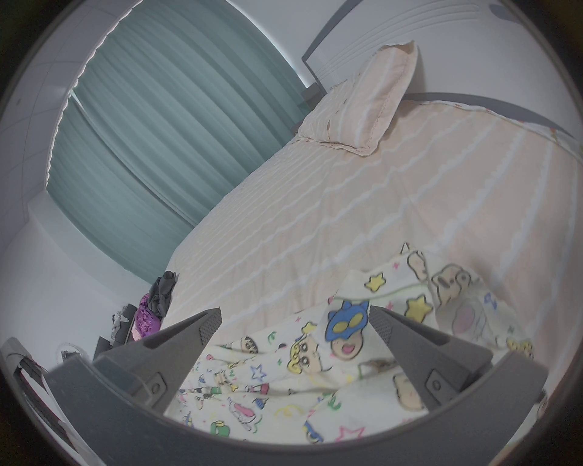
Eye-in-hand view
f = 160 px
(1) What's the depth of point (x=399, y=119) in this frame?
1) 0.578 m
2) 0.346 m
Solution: 2) 0.346 m
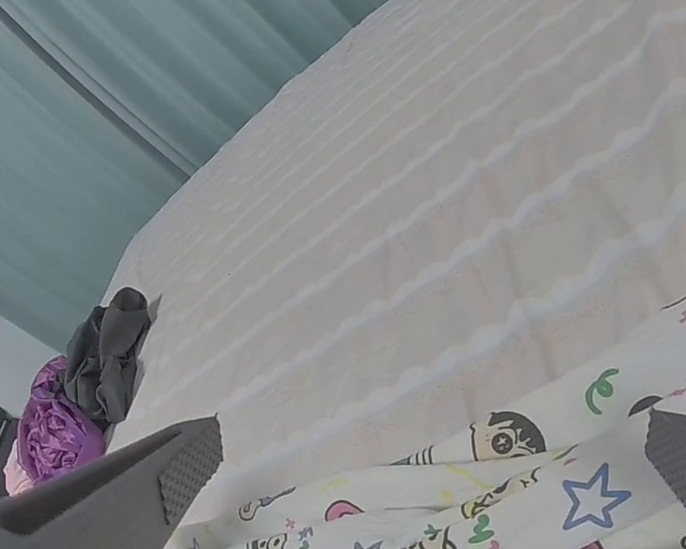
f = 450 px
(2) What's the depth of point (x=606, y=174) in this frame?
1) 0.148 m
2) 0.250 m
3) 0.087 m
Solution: 2) 0.250 m
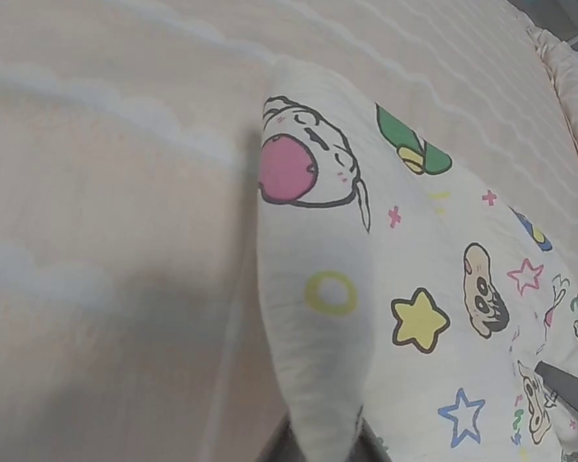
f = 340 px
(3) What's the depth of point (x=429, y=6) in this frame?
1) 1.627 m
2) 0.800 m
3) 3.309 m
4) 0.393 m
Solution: 4) 0.393 m
